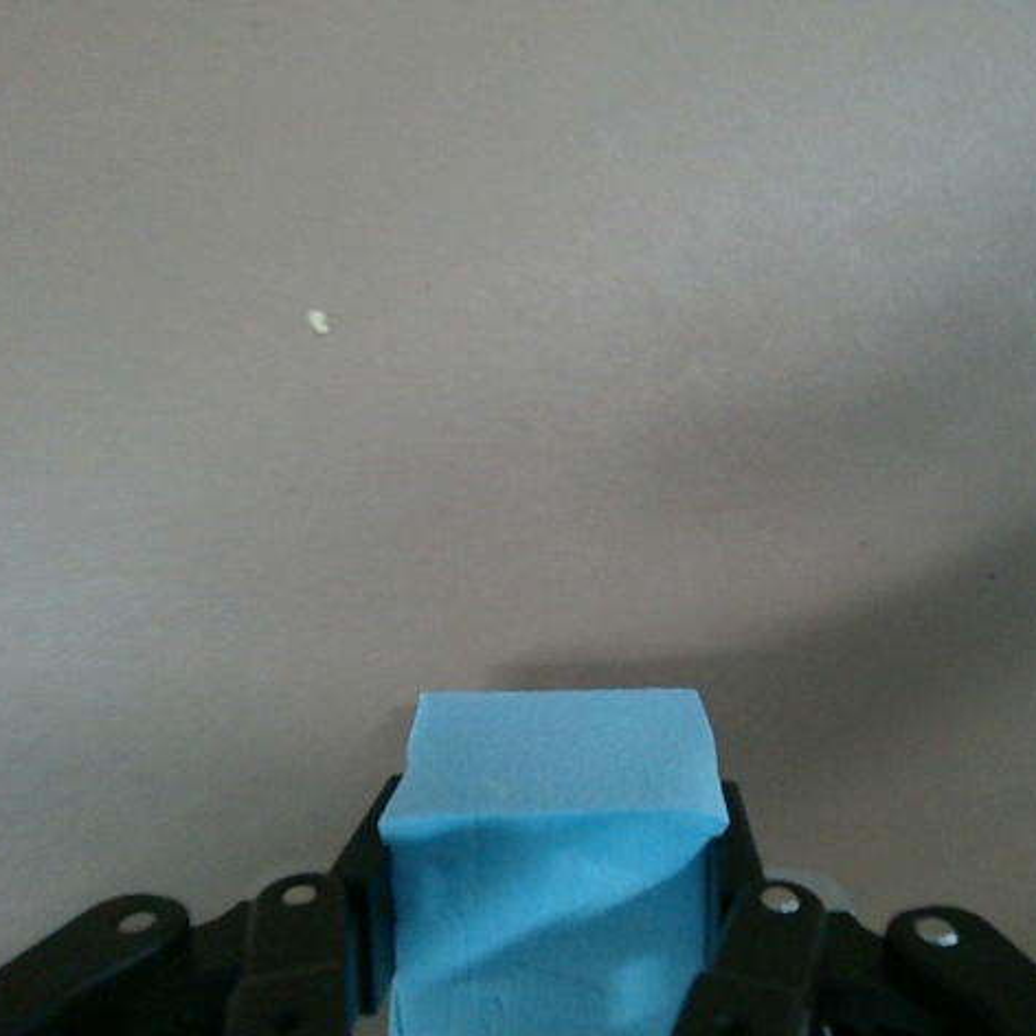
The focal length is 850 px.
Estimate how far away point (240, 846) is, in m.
0.188
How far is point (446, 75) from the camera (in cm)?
20.4
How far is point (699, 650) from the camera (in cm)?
21.0
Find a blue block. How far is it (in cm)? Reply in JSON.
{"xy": [552, 817], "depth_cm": 13.3}
